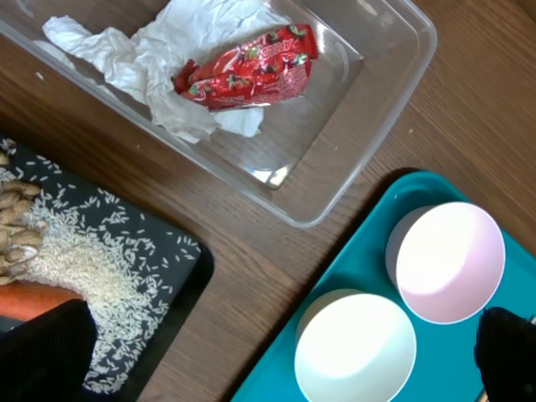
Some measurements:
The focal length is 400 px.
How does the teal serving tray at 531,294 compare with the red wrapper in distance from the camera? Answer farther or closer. farther
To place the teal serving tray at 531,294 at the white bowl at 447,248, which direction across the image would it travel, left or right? left
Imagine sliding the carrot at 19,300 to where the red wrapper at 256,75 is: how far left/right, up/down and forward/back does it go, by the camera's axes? right by 19.2 cm; up by 17.8 cm; back by 1.2 cm
